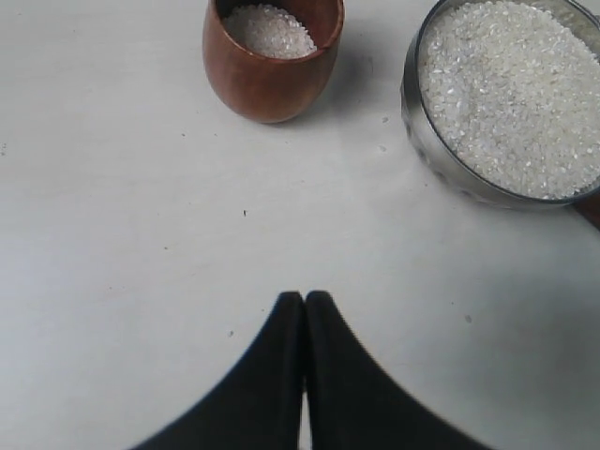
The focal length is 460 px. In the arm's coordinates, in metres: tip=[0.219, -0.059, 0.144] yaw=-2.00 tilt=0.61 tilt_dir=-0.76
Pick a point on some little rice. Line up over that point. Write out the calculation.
Little rice: pixel (273, 28)
Where the gripper would land: (242, 315)
Offset right in the picture ≈ 0.010 m
Offset up in the picture ≈ 0.167 m
Picture right, in the arm's axes = (cos(yaw), sin(yaw)) = (cos(-2.00), sin(-2.00)) = (-0.416, -0.909)
Picture up, in the arm's axes = (-sin(yaw), cos(yaw)) = (0.909, -0.416)
Move = offset right × picture right + offset up × picture up = 0.010 × (-0.416, -0.909) + 0.167 × (0.909, -0.416) = (0.148, -0.079) m
Target = tip + move = (0.219, -0.059) + (0.148, -0.079) = (0.367, -0.138) m
Length of the move = √(0.148² + (-0.079)²) = 0.168 m
Lined up before moving (within 0.02 m)? 0.168 ≥ 0.02, so no
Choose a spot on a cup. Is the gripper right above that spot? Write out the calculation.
Cup: pixel (267, 79)
Where the gripper would land: (242, 315)
Offset right in the picture ≈ 0.003 m
Offset up in the picture ≈ 0.117 m
Picture right, in the arm's axes = (cos(yaw), sin(yaw)) = (cos(-2.00), sin(-2.00)) = (-0.416, -0.909)
Picture up, in the arm's axes = (-sin(yaw), cos(yaw)) = (0.909, -0.416)
Move = offset right × picture right + offset up × picture up = 0.003 × (-0.416, -0.909) + 0.117 × (0.909, -0.416) = (0.105, -0.051) m
Target = tip + move = (0.219, -0.059) + (0.105, -0.051) = (0.324, -0.110) m
Length of the move = √(0.105² + (-0.051)²) = 0.117 m
Lined up (within 0.02 m)? 0.117 ≥ 0.02, so no
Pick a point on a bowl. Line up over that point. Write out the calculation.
Bowl: pixel (424, 136)
Where the gripper would land: (242, 315)
Offset right in the picture ≈ 0.091 m
Offset up in the picture ≈ 0.097 m
Picture right, in the arm's axes = (cos(yaw), sin(yaw)) = (cos(-2.00), sin(-2.00)) = (-0.416, -0.909)
Picture up, in the arm's axes = (-sin(yaw), cos(yaw)) = (0.909, -0.416)
Move = offset right × picture right + offset up × picture up = 0.091 × (-0.416, -0.909) + 0.097 × (0.909, -0.416) = (0.050, -0.123) m
Target = tip + move = (0.219, -0.059) + (0.050, -0.123) = (0.269, -0.182) m
Length of the move = √(0.050² + (-0.123)²) = 0.133 m
Lined up before moving (within 0.02 m)? 0.133 ≥ 0.02, so no
